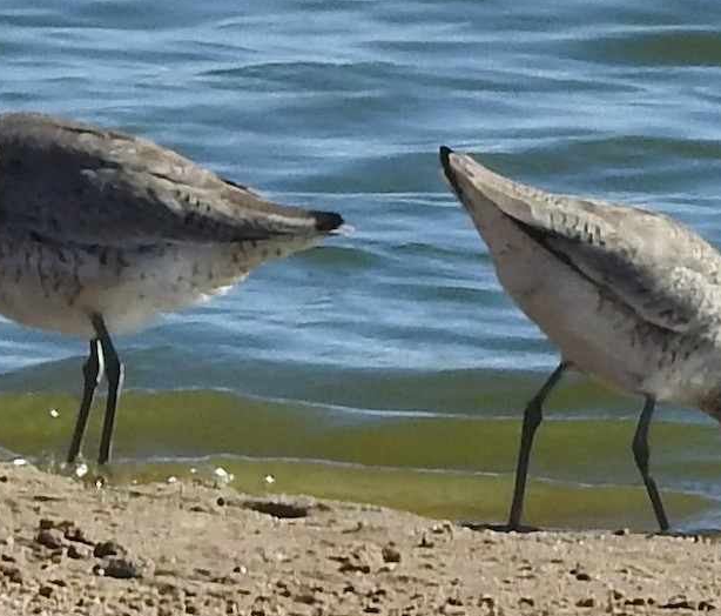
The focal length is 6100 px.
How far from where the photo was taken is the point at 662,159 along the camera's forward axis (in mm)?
24679

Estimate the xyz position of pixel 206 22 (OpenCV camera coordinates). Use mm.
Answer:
(-705, -1301, 27848)

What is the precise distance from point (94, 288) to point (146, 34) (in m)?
10.0

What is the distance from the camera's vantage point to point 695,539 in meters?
16.0

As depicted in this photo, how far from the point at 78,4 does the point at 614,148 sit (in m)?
4.53

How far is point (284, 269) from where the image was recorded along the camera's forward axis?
22.7m

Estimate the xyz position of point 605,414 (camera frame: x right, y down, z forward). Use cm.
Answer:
(79, 34, 1977)

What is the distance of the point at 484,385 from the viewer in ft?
66.0

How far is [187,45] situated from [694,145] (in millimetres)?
3133

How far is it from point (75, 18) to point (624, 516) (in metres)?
10.5

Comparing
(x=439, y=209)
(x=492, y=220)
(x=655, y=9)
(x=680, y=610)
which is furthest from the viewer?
(x=655, y=9)

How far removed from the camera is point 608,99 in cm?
2640

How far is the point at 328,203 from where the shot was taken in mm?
23592

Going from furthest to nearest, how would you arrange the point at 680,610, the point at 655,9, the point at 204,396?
the point at 655,9 → the point at 204,396 → the point at 680,610

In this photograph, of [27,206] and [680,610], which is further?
[27,206]

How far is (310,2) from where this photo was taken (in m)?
28.6

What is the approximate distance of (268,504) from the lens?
1548 cm

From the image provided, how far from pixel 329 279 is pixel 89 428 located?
3.39 metres

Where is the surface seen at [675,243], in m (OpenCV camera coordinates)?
(0.89, -0.18, 17.24)

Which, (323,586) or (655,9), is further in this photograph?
(655,9)

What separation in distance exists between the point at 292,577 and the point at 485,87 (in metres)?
13.1

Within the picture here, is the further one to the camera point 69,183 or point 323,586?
point 69,183

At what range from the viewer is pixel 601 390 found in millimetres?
20164
